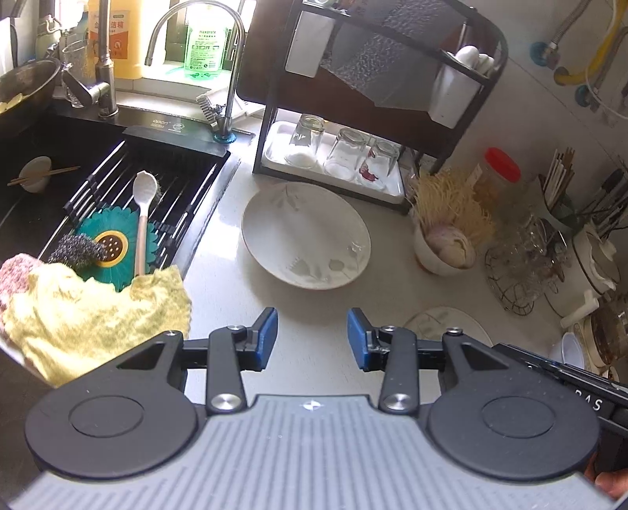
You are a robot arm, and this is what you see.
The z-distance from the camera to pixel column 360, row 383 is 0.328 meters.
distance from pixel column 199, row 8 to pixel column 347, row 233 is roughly 0.545 meters
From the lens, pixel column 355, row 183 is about 0.506 meters away.
